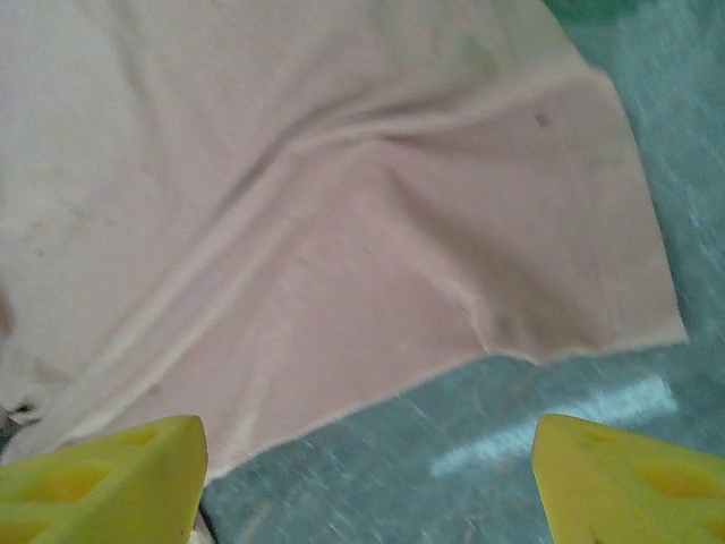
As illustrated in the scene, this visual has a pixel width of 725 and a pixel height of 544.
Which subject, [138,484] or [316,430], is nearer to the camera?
[138,484]

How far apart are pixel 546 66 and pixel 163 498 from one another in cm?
19.4

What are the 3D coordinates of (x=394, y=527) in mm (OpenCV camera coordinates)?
(17, 163, 277)

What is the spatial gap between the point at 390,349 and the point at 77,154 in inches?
10.74

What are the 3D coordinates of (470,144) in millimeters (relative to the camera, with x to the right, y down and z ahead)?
(47, -56, 200)

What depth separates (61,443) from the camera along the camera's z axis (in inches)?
17.58

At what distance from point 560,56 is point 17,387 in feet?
1.859

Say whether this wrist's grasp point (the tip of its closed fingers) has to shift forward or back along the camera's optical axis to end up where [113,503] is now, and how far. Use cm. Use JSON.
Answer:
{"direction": "back", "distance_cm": 3.1}

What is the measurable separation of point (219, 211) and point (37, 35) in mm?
194

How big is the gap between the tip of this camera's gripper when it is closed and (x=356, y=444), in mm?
195

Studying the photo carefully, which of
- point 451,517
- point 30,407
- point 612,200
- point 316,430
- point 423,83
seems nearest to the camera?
point 612,200

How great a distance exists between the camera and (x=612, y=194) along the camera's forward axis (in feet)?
0.592

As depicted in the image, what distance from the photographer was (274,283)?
27.0 centimetres

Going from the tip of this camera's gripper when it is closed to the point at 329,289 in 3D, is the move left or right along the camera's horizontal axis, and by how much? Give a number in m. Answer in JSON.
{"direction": "left", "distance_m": 0.022}

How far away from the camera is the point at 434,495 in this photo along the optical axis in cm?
25.7

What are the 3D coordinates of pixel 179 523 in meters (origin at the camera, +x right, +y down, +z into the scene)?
(-0.035, 0.048, 0.082)

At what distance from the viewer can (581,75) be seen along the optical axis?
0.175 m

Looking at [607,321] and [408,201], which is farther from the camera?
[408,201]

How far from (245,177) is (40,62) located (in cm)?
19.8

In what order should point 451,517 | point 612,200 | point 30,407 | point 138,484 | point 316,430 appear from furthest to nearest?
point 30,407 > point 316,430 > point 451,517 > point 612,200 > point 138,484

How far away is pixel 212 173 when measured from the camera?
0.890 feet

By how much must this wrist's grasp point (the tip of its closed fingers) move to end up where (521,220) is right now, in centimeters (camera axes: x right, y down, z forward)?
(6.9, -5.7, 10.5)

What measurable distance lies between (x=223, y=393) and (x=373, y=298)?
0.149 m

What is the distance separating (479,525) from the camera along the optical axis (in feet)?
0.814

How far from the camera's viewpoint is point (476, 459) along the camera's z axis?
239 mm

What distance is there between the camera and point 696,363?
18.2 centimetres
